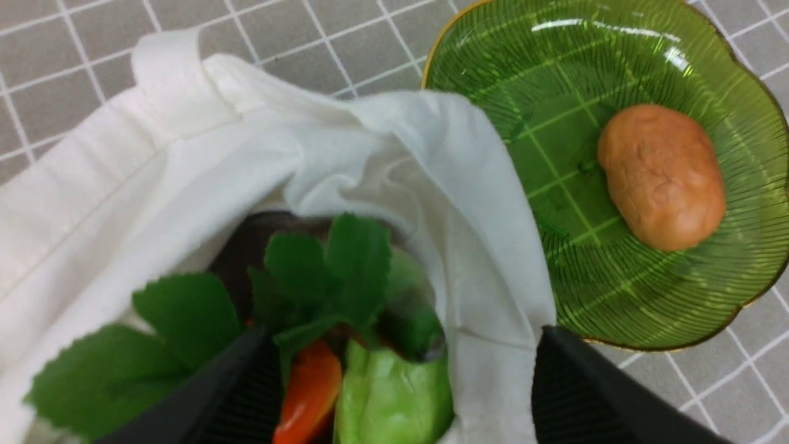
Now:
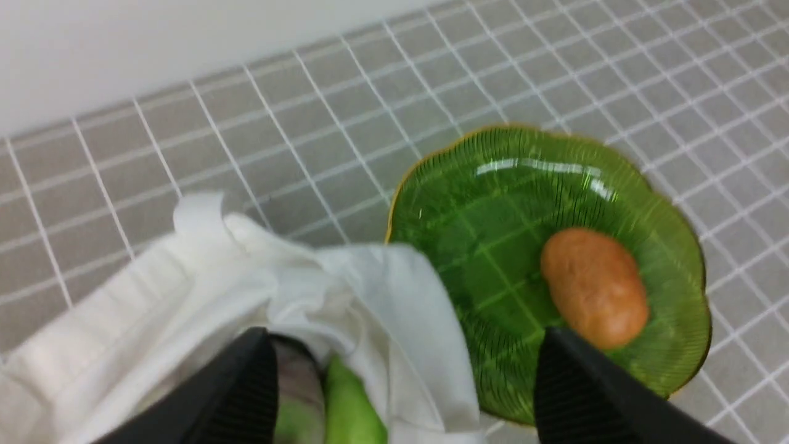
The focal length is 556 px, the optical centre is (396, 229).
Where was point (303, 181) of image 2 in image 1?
[317, 40]
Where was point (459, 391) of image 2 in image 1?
[535, 290]
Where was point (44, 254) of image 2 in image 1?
[7, 119]
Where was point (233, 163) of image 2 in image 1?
[232, 14]
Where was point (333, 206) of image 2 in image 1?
[352, 74]
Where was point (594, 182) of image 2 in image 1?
[667, 52]
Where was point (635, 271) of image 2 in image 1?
[714, 158]
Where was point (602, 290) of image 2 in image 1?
[676, 179]
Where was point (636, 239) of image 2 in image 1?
[709, 124]
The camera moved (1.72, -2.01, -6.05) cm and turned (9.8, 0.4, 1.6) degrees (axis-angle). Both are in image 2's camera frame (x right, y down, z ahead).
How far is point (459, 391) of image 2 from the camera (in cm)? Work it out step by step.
Same point in image 1: (535, 290)
Lens distortion: small
Corrected for the turn = (535, 290) rotated by (-9.8, -0.4, -1.6) degrees = (539, 385)
Disparity in x = 539 - 459 = 80 px
Pixels from centre = 539 - 396 = 143 px
Depth = (focal length * move right - pixels from centre * move ahead) / disparity = (556 * 1.72 - 143 * (-6.05)) / 80 = (956.32 - (-865.15)) / 80 = 1821.47 / 80 = 22.8 cm
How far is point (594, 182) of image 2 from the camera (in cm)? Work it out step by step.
Same point in image 1: (667, 52)
Lens distortion: small
Corrected for the turn = (667, 52) rotated by (-9.8, -0.4, -1.6) degrees = (648, 146)
Disparity in x = 648 - 594 = 54 px
Pixels from centre = 648 - 396 = 252 px
Depth = (focal length * move right - pixels from centre * move ahead) / disparity = (556 * 1.72 - 252 * (-6.05)) / 54 = (956.32 - (-1524.6)) / 54 = 2480.92 / 54 = 45.9 cm
